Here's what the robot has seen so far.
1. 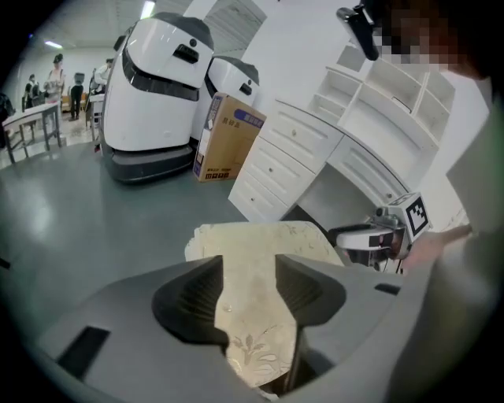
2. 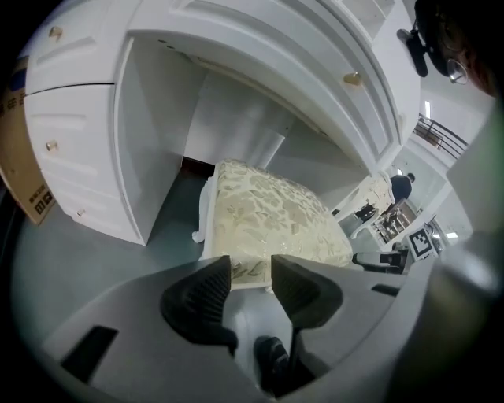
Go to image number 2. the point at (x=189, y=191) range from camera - 27 in.
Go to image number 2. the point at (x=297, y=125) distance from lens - 25 in.
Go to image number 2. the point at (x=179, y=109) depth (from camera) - 14 in.
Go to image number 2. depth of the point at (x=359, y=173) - 12 in.
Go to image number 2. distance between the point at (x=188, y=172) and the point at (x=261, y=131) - 23 in.
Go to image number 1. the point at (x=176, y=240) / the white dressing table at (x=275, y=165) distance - 26 in.
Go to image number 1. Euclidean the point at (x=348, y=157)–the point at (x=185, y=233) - 34 in.
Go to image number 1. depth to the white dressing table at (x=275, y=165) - 24 in.
